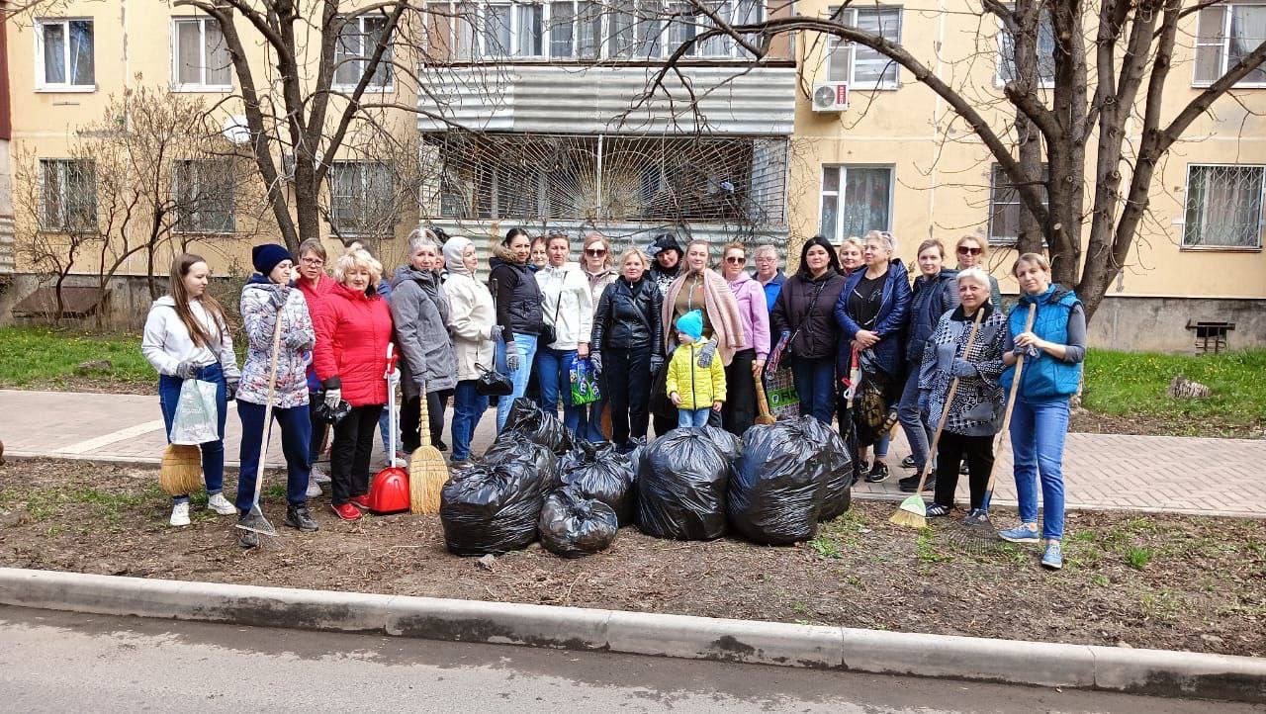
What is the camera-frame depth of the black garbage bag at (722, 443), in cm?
564.5
